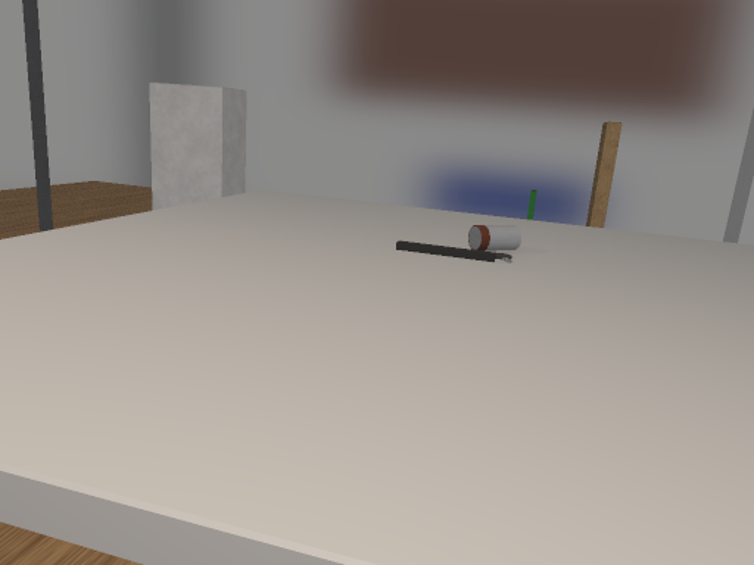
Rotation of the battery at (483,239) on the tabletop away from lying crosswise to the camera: 23 deg
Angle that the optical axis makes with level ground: 15 deg
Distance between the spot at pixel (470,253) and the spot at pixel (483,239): 47 millimeters
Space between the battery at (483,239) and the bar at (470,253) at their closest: 30 millimeters
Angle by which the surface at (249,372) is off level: 0 deg
